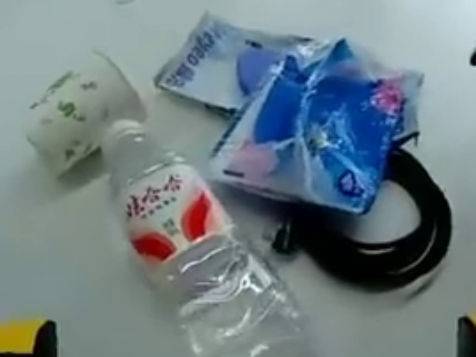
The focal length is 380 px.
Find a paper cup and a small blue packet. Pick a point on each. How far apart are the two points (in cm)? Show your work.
Paper cup: at (89, 96), depth ≈ 23.5 cm
Small blue packet: at (334, 150), depth ≈ 23.5 cm
Offset in the image plane ≈ 16.7 cm
Depth offset = 23.5 − 23.5 = 0.0 cm
Total distance = √(offset in the image plane² + depth offset²) = √(16.7² + 0.0²) = 16.7 cm
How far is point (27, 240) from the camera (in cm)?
22.3
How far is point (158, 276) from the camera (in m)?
0.17
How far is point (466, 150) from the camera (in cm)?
27.8
